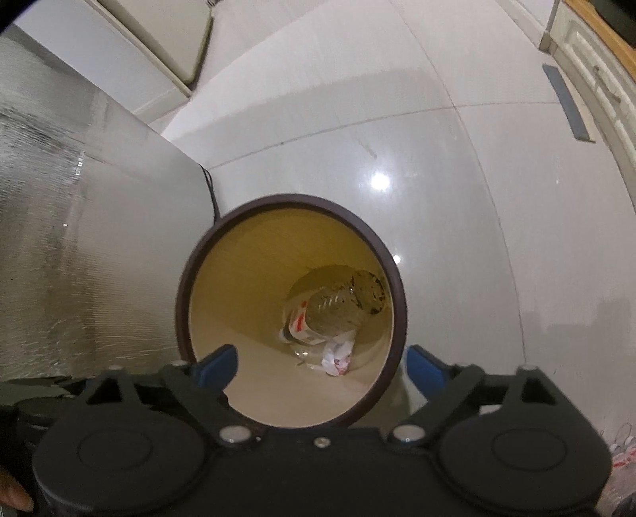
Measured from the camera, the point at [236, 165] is 62.9 cm away.
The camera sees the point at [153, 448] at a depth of 4.5 cm.
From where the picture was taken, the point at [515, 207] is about 46.6 cm away.
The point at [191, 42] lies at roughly 67.1 cm from the camera.
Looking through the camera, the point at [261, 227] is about 33.1 cm away.
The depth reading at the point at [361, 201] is 54.3 cm.
